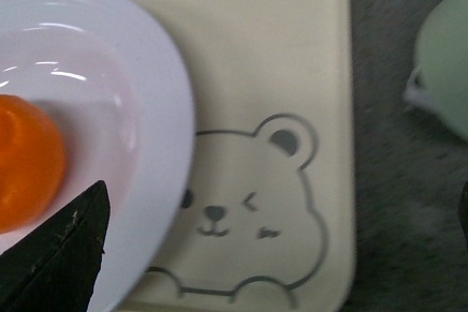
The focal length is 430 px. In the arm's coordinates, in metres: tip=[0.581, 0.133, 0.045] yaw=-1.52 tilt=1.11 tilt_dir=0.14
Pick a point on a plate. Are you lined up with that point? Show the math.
Plate: at (148, 87)
Spot straight below the gripper: (299, 283)
Gap right in the image ≈ -0.074 m
Gap up in the image ≈ 0.095 m
Image right, in the arm's axes = (cos(yaw), sin(yaw)) = (cos(-1.52), sin(-1.52)) = (0.051, -0.999)
Image up, in the arm's axes = (-sin(yaw), cos(yaw)) = (0.999, 0.051)
Move = gap right * image right + gap up * image up = -0.074 * (0.051, -0.999) + 0.095 * (0.999, 0.051) = (0.091, 0.079) m
Target = tip + move = (0.581, 0.133) + (0.091, 0.079) = (0.672, 0.212) m
Length of the move = sqrt(0.091^2 + 0.079^2) = 0.121 m
Lined up (within 0.02 m)? 0.121 >= 0.02, so no
